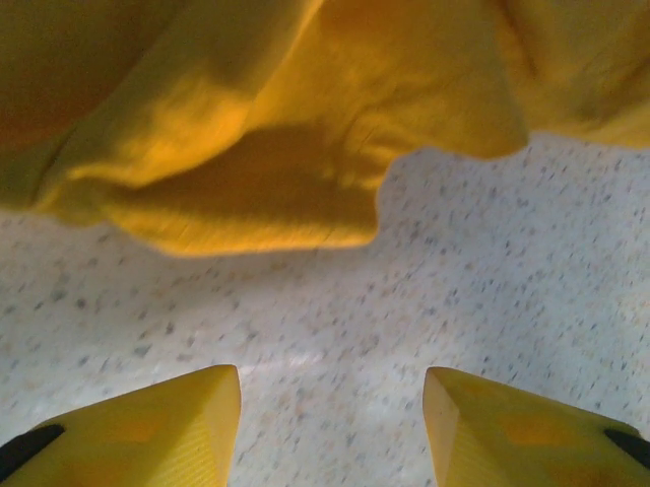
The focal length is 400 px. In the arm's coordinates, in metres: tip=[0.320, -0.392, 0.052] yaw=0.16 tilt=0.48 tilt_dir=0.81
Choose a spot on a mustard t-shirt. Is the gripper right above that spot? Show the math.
Mustard t-shirt: at (255, 122)
Where the gripper would land: (287, 330)
Gap right in the picture ≈ -0.011 m
Gap up in the picture ≈ 0.062 m
Picture right, in the arm's axes = (cos(yaw), sin(yaw)) = (cos(0.16), sin(0.16)) = (0.987, 0.159)
Picture up, in the arm's axes = (-sin(yaw), cos(yaw)) = (-0.159, 0.987)
Move = gap right × picture right + gap up × picture up = -0.011 × (0.987, 0.159) + 0.062 × (-0.159, 0.987) = (-0.021, 0.059) m
Target = tip + move = (0.320, -0.392) + (-0.021, 0.059) = (0.299, -0.333) m
Distance to move = √((-0.021)² + 0.059²) = 0.063 m
Lined up (within 0.02 m)? 0.063 ≥ 0.02, so no
